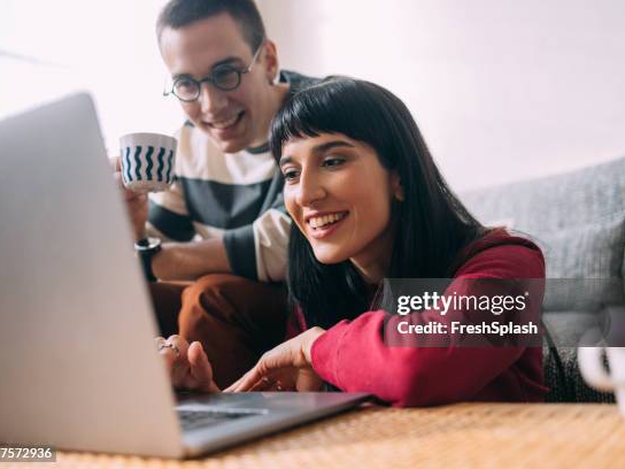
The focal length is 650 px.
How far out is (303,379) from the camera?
3.32 feet

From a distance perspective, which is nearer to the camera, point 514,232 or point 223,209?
point 514,232

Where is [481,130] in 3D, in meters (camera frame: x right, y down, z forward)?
(0.63, -0.39, 2.41)

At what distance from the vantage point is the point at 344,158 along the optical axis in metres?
1.10

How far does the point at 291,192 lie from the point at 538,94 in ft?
4.67

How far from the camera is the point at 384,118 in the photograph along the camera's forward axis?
3.69 feet

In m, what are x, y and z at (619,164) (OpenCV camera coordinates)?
(0.80, -0.18, 1.68)

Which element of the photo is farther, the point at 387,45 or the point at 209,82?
the point at 387,45

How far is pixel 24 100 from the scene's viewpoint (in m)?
2.58

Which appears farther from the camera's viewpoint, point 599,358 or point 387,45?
point 387,45

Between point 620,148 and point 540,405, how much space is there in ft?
5.58

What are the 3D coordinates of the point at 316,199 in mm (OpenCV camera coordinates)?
(7, -60, 1106)

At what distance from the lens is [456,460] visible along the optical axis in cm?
44

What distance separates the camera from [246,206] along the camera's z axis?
5.42ft

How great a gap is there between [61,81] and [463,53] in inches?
63.9

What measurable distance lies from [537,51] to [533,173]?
0.43 m

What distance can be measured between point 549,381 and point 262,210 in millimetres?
760

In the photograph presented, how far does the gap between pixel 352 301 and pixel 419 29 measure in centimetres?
173

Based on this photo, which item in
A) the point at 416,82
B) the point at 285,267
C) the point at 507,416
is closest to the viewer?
the point at 507,416

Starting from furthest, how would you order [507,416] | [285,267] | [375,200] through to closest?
[285,267] > [375,200] > [507,416]

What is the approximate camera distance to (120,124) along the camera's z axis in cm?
284

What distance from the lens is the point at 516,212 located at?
188 cm

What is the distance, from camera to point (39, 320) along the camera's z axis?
48cm
